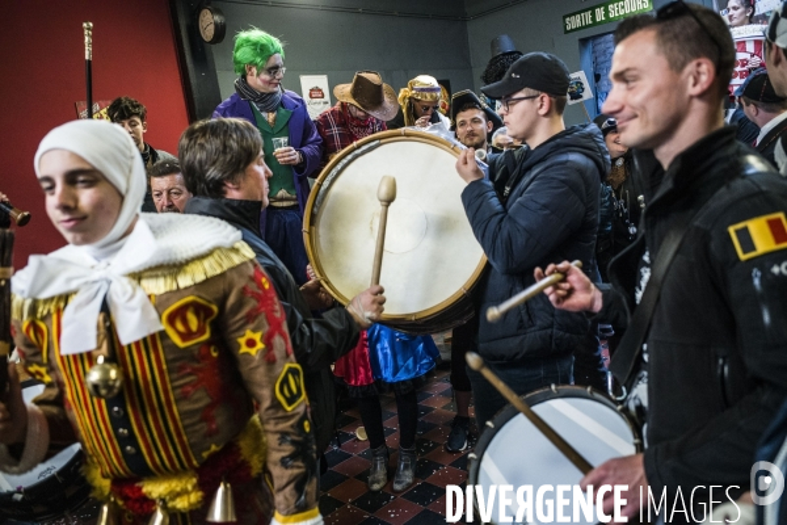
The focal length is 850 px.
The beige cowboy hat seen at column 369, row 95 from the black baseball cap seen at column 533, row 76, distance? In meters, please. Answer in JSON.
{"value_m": 1.71}
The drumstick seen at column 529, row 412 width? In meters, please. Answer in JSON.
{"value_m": 0.02}
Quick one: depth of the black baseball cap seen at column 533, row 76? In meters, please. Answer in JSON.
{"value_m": 2.38}
